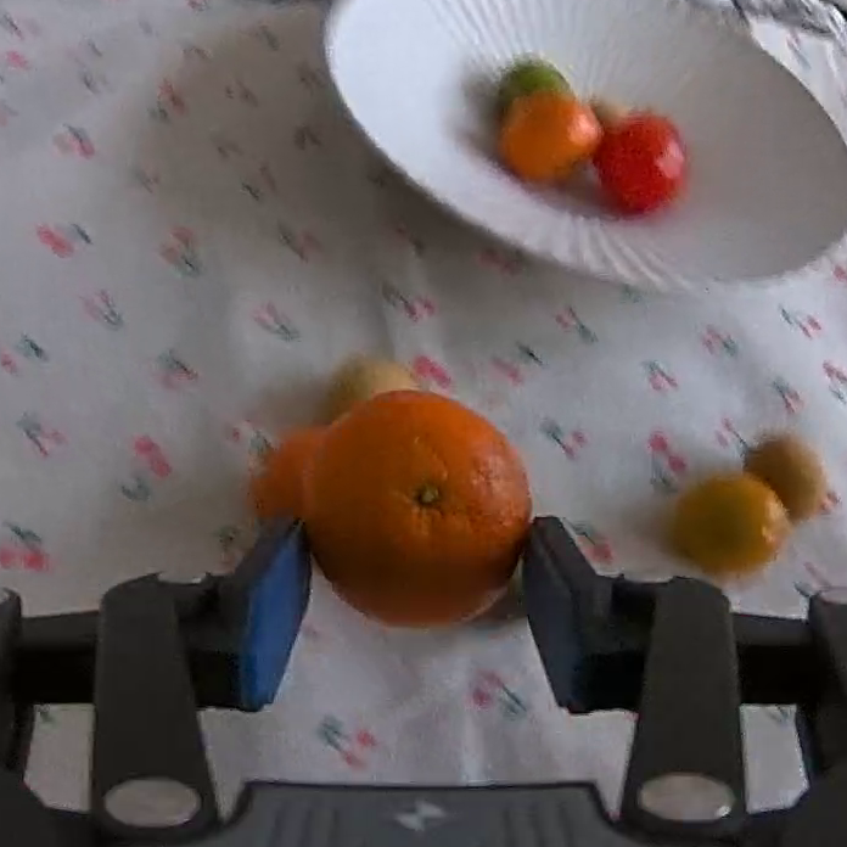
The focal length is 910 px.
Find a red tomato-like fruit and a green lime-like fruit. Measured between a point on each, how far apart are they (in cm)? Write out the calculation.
Red tomato-like fruit: pixel (643, 155), depth ≈ 32.2 cm
Green lime-like fruit: pixel (527, 78), depth ≈ 35.1 cm
Offset across the image ≈ 5.3 cm
Depth offset = 35.1 - 32.2 = 2.9 cm
Distance = sqrt(offset across the image^2 + depth offset^2) = sqrt(5.3^2 + 2.9^2) = 6.0 cm
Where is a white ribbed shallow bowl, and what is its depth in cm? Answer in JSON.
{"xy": [426, 34], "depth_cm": 36.3}
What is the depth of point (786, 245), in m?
0.31
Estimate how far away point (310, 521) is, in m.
0.14
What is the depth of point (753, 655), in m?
0.09
